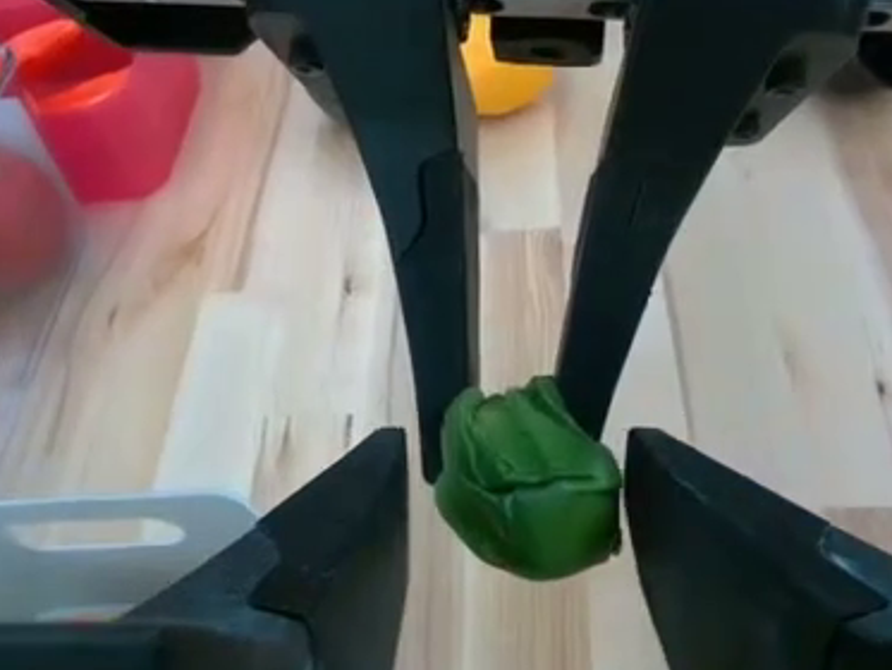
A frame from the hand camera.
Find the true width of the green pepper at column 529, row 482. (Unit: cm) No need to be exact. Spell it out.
three centimetres
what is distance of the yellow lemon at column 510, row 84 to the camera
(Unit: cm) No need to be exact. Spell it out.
forty centimetres
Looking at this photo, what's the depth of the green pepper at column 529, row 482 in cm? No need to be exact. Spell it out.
ten centimetres
